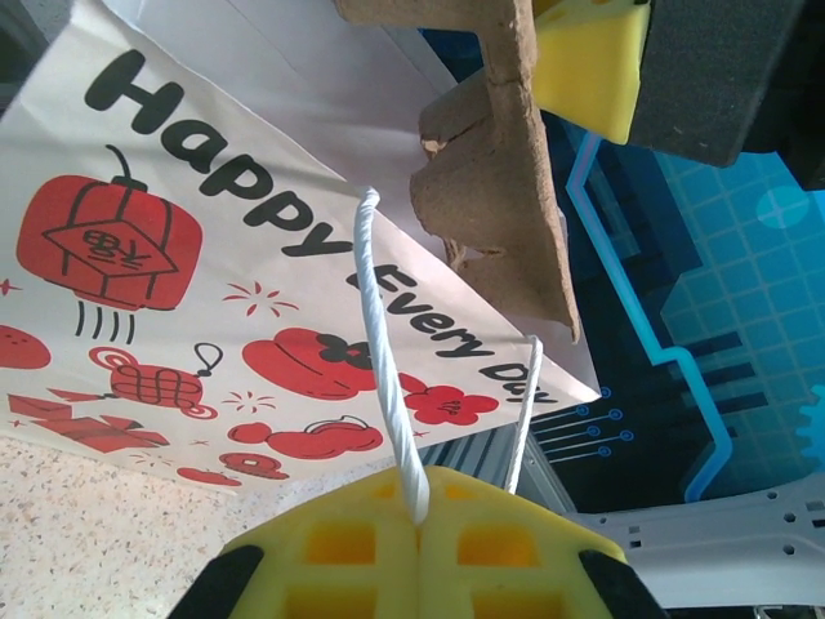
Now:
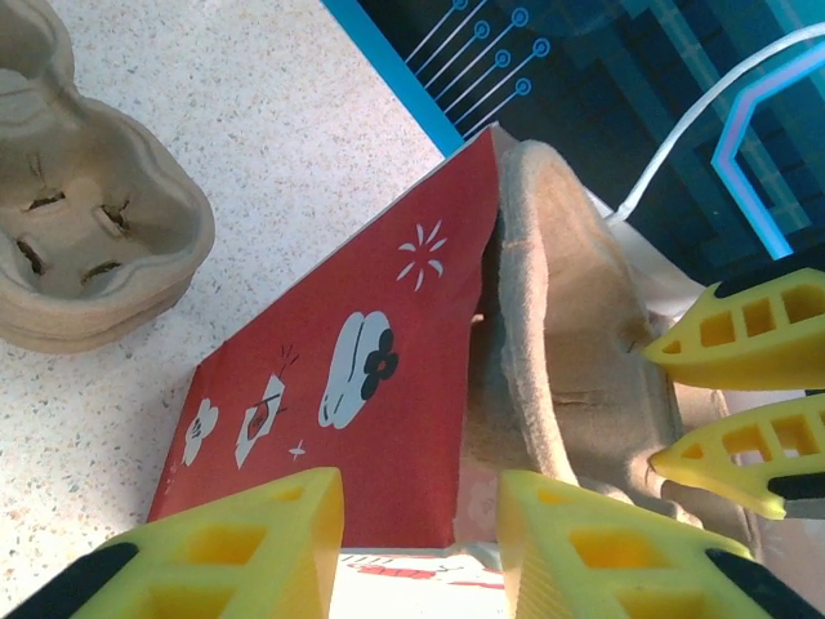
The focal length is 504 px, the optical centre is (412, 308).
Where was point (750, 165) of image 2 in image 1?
[596, 194]
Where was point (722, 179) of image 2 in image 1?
[573, 204]
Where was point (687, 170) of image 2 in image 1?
hidden
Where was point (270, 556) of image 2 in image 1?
on the gripper
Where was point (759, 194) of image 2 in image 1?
[602, 220]
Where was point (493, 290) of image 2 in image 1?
moved
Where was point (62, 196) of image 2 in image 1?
out of view
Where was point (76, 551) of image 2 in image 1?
out of view
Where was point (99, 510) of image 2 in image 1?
out of view
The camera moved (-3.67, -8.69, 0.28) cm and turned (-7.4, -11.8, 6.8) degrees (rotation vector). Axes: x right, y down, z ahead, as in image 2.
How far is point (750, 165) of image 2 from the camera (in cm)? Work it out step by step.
Match in image 1: (596, 194)
Lens distortion: small
Without the rotation = (596, 194) rotated by (7.4, 11.8, -6.8) degrees = (715, 75)
Shift in y = 75 - 165 = -90 px
Pixels from centre = 75 - 308 = -233 px
Depth = (focal length * move down - pixels from centre * move ahead) / shift = (504 * (-8.69) - (-233) * 0.28) / (-90) = (-4379.76 - (-65.24)) / (-90) = -4314.52 / (-90) = 47.9 cm
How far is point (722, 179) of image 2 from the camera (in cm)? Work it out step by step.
Match in image 1: (573, 204)
Lens distortion: small
Without the rotation = (573, 204) rotated by (7.4, 11.8, -6.8) degrees = (687, 92)
Shift in y = 92 - 179 = -87 px
Pixels from centre = 92 - 308 = -216 px
Depth = (focal length * move down - pixels from centre * move ahead) / shift = (504 * (-8.69) - (-216) * 0.28) / (-87) = (-4379.76 - (-60.48)) / (-87) = -4319.28 / (-87) = 49.6 cm
